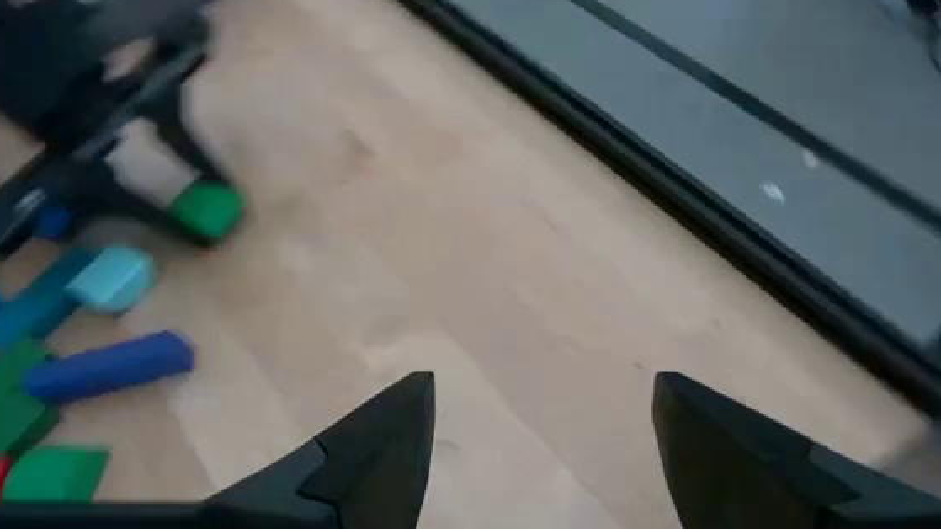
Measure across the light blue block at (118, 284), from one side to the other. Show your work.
Physical span ~ 3.4 cm
Edge pixels: (94, 260), (134, 300)
Apparent span = sqrt((134 - 94)**2 + (300 - 260)**2) = 57 px
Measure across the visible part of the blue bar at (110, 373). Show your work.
Physical span ~ 2.3 cm
Edge pixels: (104, 347), (115, 390)
Apparent span = sqrt((115 - 104)**2 + (390 - 347)**2) = 44 px
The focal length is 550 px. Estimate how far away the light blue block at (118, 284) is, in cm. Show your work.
Depth = focal length * physical span / apparent span = 550 * 3.4 / 57 = 32.8 cm
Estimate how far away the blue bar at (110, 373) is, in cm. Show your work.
Depth = focal length * physical span / apparent span = 550 * 2.3 / 44 = 28.8 cm
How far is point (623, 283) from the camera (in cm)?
32.2
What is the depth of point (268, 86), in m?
0.416
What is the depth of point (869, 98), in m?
1.598
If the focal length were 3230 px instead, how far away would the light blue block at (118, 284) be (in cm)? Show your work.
Depth = focal length * physical span / apparent span = 3230 * 3.4 / 57 = 192.7 cm
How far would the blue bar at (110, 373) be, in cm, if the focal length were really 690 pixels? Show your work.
Depth = focal length * physical span / apparent span = 690 * 2.3 / 44 = 36.1 cm
